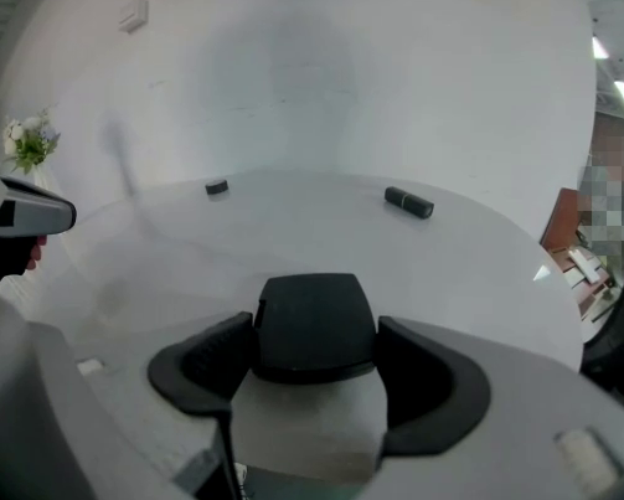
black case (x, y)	x=314, y=325
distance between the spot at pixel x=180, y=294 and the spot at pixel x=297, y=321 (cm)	12.0
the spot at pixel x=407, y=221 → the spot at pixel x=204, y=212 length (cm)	32.1
